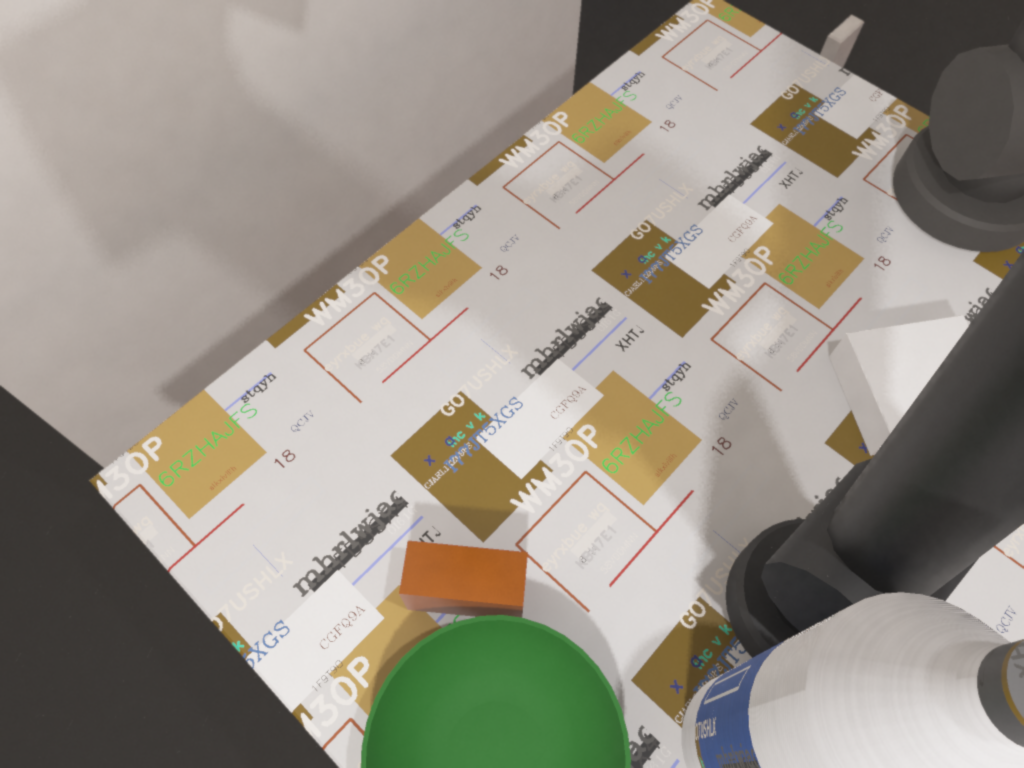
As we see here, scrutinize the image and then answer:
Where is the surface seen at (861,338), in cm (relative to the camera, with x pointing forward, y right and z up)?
(58.7, 26.1, 3.4)

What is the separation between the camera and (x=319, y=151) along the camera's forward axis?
31.11 inches

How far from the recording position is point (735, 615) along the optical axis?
0.511m

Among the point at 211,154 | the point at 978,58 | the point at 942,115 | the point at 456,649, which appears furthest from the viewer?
the point at 211,154

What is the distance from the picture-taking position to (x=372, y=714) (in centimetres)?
45.9

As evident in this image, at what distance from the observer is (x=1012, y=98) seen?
1.827 feet

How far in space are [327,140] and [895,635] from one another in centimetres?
69.1

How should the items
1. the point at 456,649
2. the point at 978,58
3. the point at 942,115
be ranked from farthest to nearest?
1. the point at 942,115
2. the point at 978,58
3. the point at 456,649

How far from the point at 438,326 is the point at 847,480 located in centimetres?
32.9

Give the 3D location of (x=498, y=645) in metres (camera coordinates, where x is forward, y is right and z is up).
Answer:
(0.498, -0.009, -0.166)

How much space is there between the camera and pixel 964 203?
2.131 feet

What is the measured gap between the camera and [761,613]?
1.628 feet

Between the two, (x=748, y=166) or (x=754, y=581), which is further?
(x=748, y=166)

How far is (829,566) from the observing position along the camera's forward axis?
396 millimetres

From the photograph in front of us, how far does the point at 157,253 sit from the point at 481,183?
30.1 cm

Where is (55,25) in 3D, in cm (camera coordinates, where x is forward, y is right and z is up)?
(52.2, -30.4, 23.8)

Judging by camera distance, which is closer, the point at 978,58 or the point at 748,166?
the point at 978,58

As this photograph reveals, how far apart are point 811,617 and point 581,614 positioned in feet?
0.515

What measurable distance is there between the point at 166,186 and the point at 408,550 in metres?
0.400

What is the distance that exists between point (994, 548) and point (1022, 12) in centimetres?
228.8

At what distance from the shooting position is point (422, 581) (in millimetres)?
490

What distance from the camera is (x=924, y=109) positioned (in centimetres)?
202.4
